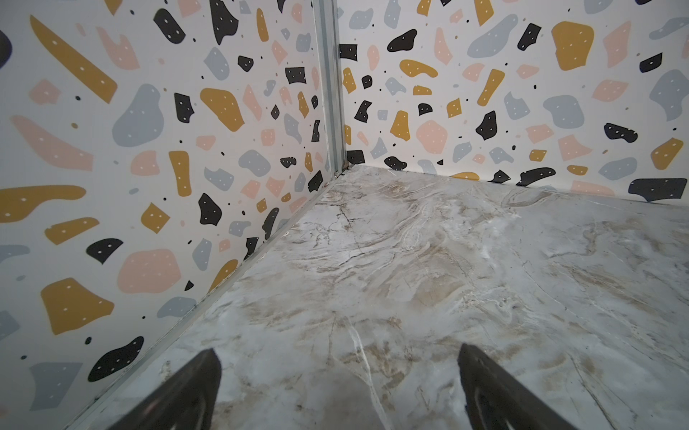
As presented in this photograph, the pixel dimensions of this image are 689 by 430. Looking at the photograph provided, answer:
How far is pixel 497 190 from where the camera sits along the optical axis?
405 mm

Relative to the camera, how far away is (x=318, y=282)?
27.9 centimetres

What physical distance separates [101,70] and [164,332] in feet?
0.863

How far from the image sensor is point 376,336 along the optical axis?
0.223 m

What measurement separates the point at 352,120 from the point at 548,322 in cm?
45.4

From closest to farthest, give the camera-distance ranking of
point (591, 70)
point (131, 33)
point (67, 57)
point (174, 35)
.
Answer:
point (67, 57) → point (131, 33) → point (174, 35) → point (591, 70)

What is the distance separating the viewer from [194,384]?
78 millimetres

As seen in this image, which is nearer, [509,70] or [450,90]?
[509,70]

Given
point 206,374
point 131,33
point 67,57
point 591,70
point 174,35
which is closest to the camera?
point 206,374

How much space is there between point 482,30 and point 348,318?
1.412 ft

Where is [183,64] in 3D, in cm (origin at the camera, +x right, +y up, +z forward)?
(-17.4, 16.7, 26.9)

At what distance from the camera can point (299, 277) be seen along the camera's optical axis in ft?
0.940

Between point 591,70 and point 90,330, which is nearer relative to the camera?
point 90,330

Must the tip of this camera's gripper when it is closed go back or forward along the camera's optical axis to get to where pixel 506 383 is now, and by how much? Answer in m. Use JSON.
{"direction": "back", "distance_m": 0.022}

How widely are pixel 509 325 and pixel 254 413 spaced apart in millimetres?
226

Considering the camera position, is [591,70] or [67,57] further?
[591,70]

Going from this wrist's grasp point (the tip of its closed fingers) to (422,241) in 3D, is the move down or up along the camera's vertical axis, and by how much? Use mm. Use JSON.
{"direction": "up", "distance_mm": 31}

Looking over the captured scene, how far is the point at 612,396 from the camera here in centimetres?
17.3

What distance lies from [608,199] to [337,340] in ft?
1.451

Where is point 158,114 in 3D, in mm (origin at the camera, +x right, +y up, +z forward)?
(-192, 110, 256)

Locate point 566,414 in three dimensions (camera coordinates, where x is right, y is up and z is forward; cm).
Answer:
(15.6, -12.2, 16.7)

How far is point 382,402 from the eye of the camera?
18.2 centimetres

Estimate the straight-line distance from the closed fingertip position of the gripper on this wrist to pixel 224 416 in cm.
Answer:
15.1

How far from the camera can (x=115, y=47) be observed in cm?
21.9

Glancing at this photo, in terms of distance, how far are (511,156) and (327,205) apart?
0.337 metres

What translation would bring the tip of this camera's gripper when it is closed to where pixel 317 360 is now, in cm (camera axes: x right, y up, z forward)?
(-1.9, -5.8, 11.6)

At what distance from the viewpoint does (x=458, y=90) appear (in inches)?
16.30
